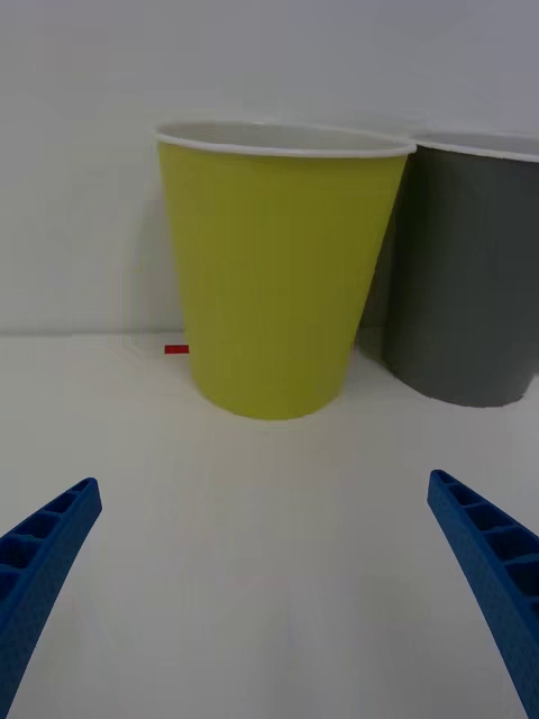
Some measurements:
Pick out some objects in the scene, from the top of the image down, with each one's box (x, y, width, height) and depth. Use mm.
- yellow paper cup: [157, 121, 258, 298]; 301 mm
- dark gray paper cup: [383, 135, 156, 272]; 396 mm

